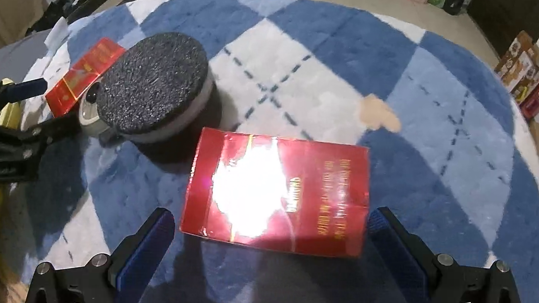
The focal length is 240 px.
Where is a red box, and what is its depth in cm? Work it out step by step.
Position in the image: (262, 191)
Endpoints: (270, 249), (283, 138)
Span in pixels = √((283 - 270)² + (249 - 138)²) = 112 px
Physical span ≈ 6.1 cm
Distance from the camera = focal length · physical span / span in pixels = 240 · 6.1 / 112 = 13.1 cm
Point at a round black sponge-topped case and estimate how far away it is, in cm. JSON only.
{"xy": [157, 95], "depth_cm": 13.4}
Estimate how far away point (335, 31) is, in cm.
21.9
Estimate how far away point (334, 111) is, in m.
0.18
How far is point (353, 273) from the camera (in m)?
0.12
